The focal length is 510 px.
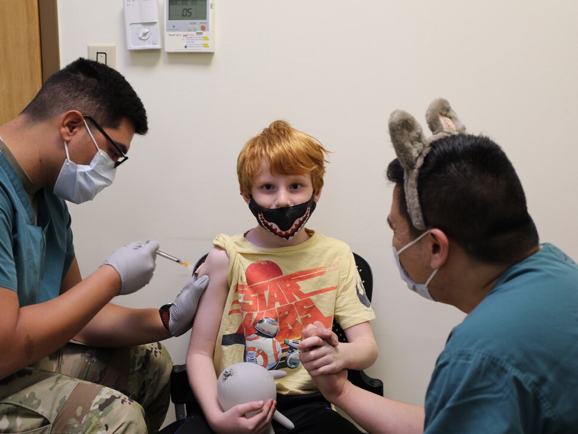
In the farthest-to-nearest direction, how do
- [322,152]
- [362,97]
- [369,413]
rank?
[362,97] > [322,152] > [369,413]

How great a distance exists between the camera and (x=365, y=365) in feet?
4.69

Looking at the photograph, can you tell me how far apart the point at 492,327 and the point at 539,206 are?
3.84ft

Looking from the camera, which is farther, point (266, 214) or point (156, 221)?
point (156, 221)

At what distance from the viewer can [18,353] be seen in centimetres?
113

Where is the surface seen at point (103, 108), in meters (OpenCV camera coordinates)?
(-0.49, -0.29, 1.35)

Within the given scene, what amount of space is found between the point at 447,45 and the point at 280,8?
0.59 metres

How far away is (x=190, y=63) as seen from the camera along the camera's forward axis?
1.83 meters

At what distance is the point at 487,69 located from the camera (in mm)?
1762

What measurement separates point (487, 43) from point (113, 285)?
1431 mm

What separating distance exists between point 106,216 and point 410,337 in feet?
4.00

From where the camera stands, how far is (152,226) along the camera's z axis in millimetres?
1918

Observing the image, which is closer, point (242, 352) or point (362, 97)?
point (242, 352)

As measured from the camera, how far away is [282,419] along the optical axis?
1279 mm

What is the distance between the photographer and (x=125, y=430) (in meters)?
1.21

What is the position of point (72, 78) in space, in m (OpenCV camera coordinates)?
(-0.57, -0.37, 1.35)

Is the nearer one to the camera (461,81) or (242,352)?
(242,352)

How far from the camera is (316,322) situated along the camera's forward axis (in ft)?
4.44

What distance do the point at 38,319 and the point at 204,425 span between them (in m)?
0.50

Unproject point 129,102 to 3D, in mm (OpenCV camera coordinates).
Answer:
(-435, -313, 1390)

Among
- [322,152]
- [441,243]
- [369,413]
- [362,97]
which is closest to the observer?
[441,243]

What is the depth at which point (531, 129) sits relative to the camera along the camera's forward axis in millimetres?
1780

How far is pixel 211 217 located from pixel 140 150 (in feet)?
1.18
